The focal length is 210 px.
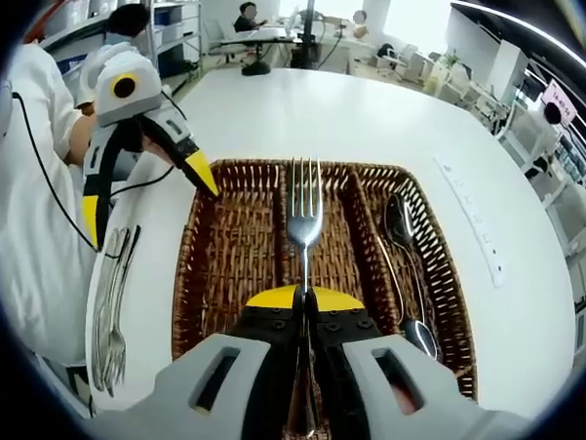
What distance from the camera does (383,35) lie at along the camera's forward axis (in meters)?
2.365

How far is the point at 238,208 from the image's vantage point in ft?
0.774

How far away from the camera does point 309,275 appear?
0.639ft

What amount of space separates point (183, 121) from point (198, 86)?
438 millimetres

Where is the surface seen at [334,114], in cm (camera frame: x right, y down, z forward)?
(8.8, -22.2, 39.1)

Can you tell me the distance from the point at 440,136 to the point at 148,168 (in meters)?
0.648

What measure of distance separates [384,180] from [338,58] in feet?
8.211

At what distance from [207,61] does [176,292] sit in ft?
11.901

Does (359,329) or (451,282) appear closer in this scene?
(359,329)

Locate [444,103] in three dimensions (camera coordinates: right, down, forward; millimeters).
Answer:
(635, -472, 592)

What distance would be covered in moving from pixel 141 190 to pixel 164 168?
53 mm

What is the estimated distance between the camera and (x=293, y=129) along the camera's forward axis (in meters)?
0.348

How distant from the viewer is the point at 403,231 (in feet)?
0.687

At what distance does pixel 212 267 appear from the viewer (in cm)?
19.7

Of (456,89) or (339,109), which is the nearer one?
(339,109)

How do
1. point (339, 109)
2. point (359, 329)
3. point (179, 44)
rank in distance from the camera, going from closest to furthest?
point (359, 329) < point (339, 109) < point (179, 44)

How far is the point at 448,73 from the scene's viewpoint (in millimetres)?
1817

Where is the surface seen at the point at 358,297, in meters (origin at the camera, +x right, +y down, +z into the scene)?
(0.062, 0.076, 0.185)

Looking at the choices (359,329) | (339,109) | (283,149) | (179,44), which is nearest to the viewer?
(359,329)

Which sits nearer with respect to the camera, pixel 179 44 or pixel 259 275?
pixel 259 275

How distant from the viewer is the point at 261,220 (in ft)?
0.750

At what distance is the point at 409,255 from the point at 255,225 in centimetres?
17.7

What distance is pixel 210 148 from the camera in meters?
0.307
